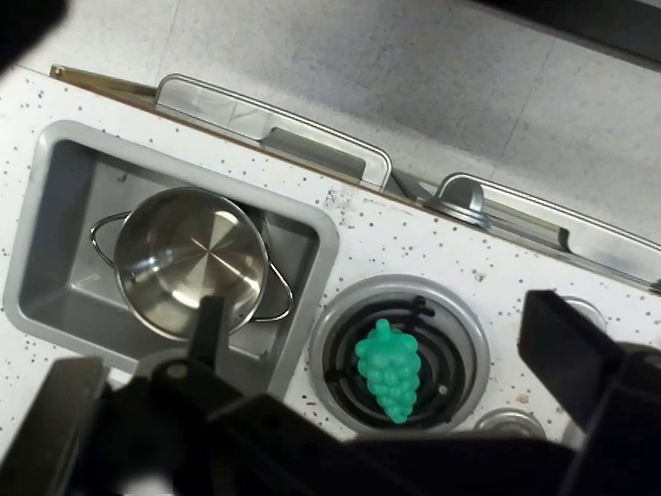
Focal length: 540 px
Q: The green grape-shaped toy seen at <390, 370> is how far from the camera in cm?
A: 40.4 cm
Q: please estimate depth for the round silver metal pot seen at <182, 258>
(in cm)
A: 47.9 cm
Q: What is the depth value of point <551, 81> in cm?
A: 97.6 cm
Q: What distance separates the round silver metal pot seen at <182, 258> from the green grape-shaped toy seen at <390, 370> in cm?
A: 20.7 cm
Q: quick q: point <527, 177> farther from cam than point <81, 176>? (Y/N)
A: Y
